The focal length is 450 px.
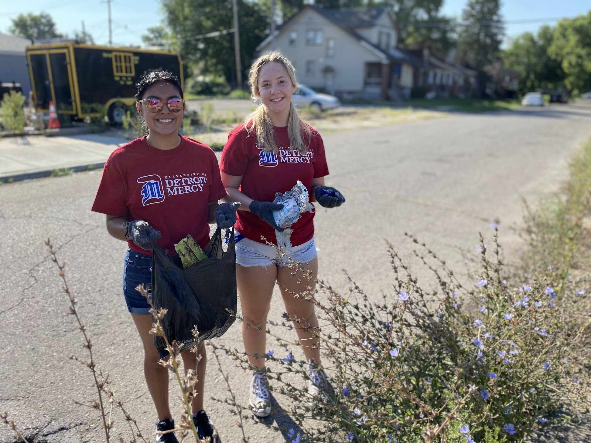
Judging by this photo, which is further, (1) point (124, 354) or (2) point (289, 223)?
(1) point (124, 354)

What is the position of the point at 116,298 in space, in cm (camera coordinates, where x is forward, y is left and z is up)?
(382, 153, -66)

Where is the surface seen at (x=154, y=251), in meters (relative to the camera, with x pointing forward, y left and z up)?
(1.91, 0.60, -0.13)

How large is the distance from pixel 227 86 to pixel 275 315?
134 ft

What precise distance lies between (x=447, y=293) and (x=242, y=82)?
43512mm

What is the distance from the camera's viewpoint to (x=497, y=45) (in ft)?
184

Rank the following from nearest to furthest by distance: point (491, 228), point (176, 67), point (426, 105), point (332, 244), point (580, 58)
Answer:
1. point (332, 244)
2. point (491, 228)
3. point (176, 67)
4. point (426, 105)
5. point (580, 58)

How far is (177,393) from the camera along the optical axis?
2.77 m

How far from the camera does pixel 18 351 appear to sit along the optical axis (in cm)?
303

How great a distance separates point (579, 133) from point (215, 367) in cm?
2083

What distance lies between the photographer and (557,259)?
4215mm

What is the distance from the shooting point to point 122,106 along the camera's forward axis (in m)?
12.7

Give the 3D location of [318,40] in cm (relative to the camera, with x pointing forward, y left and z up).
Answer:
(4034, -203, 1629)

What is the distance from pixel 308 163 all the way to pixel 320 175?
0.61ft

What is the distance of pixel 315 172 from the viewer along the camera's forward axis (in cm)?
270

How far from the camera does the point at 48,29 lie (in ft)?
261

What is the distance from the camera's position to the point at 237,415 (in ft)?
8.73

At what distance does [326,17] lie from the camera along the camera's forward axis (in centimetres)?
3916

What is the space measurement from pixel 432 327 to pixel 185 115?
13.5 m

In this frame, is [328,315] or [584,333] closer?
[328,315]

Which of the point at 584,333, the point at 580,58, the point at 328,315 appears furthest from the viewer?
the point at 580,58

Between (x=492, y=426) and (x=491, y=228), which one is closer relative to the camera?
(x=492, y=426)

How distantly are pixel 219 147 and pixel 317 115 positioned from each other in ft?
61.0
